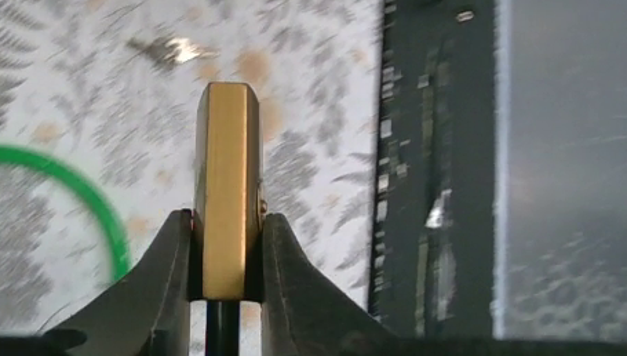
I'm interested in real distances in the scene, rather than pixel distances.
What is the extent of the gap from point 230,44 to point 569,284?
15.37 inches

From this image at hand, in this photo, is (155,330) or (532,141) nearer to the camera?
(155,330)

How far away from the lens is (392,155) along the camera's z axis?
0.526 metres

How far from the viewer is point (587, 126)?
62.4 centimetres

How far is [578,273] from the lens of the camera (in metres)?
0.602

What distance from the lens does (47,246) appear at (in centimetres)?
40.1

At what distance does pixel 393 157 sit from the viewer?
0.526 m

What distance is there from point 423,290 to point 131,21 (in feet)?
1.082

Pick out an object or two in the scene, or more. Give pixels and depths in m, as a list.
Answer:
- brass padlock [226, 173]: 0.119 m

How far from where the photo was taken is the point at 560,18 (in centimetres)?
62.0

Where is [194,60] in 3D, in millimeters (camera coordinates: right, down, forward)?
(-94, -93, 457)

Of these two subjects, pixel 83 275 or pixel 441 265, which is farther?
pixel 441 265

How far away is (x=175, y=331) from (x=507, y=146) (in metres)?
0.538

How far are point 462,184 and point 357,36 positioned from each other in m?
0.162

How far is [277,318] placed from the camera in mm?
85

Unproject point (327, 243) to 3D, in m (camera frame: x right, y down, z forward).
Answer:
(0.010, 0.053, 0.494)

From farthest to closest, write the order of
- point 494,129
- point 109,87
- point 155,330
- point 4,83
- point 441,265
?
point 494,129, point 441,265, point 109,87, point 4,83, point 155,330

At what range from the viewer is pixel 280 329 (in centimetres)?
8.0
